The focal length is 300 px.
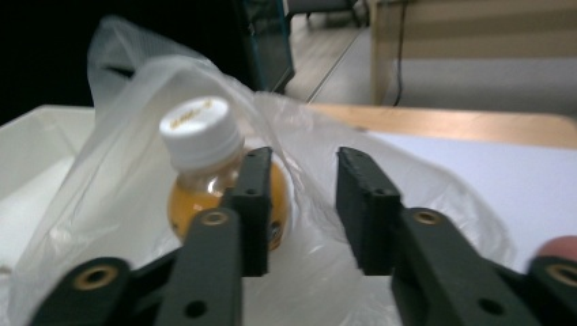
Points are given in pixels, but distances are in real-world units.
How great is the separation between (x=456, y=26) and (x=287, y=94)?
1.157 m

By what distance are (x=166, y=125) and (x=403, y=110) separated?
408 mm

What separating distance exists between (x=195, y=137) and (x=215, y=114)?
0.011m

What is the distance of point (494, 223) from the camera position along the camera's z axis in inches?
9.30

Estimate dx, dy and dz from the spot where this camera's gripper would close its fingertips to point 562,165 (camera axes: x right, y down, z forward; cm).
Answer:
(24.9, -0.4, 16.3)

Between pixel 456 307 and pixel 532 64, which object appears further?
pixel 532 64

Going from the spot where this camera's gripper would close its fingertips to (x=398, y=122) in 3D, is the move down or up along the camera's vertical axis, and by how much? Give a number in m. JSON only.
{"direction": "up", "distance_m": 0.062}

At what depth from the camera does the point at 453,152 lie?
0.317 meters

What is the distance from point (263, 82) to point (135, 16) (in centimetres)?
73.4

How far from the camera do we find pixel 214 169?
0.349 ft

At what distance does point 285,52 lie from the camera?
6.753 feet

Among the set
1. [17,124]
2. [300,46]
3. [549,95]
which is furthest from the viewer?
[300,46]

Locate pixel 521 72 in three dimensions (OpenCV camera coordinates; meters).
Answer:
(1.390, -0.535, 1.743)

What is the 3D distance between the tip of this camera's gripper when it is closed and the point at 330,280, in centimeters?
13.6

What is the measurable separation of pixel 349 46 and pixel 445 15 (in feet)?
4.973

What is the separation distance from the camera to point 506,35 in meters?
1.186

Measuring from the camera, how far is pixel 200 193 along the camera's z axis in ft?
0.366

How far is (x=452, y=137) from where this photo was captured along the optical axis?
0.363 metres

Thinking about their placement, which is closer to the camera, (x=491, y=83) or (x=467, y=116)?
(x=467, y=116)

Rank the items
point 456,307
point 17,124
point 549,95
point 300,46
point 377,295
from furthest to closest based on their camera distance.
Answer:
point 300,46 → point 549,95 → point 17,124 → point 377,295 → point 456,307

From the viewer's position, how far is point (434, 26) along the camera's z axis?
49.69 inches

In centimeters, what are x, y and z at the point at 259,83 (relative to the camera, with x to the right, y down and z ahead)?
(-16.6, -45.9, 171.8)

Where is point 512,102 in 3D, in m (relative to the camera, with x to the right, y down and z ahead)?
(1.185, -0.318, 1.550)

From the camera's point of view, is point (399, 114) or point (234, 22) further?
point (234, 22)

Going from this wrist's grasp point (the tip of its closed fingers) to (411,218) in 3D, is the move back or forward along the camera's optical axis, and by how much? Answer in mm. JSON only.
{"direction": "back", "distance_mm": 41}

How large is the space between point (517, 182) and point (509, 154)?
45mm

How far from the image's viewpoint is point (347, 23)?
3.230 meters
